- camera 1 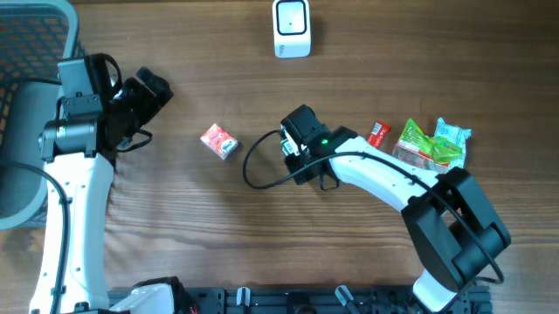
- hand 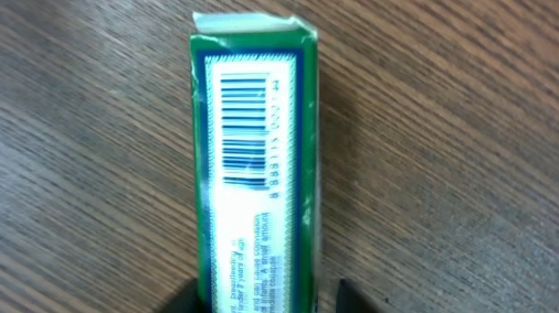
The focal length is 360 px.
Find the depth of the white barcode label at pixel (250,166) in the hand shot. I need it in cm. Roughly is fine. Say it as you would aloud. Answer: Seven centimetres
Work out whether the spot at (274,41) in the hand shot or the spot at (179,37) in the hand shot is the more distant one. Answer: The spot at (179,37) in the hand shot
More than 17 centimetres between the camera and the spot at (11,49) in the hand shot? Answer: No
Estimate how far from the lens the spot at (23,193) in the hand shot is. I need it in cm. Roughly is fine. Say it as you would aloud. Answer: Eleven centimetres
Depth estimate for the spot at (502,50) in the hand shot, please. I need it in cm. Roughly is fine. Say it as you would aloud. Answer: Ten centimetres
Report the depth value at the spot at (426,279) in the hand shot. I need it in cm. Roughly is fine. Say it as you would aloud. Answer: Eleven centimetres
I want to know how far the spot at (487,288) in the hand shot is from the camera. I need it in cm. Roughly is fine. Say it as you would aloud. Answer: Eleven centimetres
